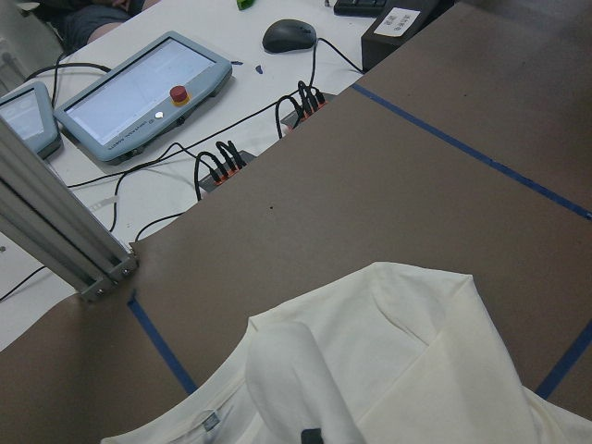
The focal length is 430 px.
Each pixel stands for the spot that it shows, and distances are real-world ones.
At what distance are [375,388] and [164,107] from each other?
0.608 m

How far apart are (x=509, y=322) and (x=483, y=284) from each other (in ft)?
0.138

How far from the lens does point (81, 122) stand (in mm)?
789

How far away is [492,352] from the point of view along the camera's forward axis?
1.214 feet

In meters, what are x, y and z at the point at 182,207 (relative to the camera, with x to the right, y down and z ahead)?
(-0.178, -0.026, 0.672)

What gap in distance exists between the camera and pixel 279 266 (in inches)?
18.29

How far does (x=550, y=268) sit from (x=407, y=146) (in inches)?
8.27

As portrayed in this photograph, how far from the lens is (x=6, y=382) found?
0.442 m

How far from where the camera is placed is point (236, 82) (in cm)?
82.4

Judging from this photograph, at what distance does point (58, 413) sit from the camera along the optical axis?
0.414 m

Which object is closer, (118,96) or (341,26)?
(118,96)

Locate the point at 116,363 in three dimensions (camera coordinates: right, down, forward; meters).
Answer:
(-0.182, 0.140, 0.434)

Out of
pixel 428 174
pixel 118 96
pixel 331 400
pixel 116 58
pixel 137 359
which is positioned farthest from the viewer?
pixel 116 58

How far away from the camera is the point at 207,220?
51.6 centimetres

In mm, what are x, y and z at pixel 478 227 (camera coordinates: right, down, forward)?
(191, 3, 451)

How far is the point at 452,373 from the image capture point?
14.73 inches

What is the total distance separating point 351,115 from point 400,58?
0.131 metres

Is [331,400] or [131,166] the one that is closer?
[331,400]

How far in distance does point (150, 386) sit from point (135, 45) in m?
0.810

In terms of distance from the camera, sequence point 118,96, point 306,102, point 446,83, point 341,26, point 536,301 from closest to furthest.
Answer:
point 536,301 → point 446,83 → point 306,102 → point 118,96 → point 341,26

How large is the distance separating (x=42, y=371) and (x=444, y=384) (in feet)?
1.301

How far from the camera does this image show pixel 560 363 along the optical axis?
36.4 centimetres

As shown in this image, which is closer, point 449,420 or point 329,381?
point 329,381
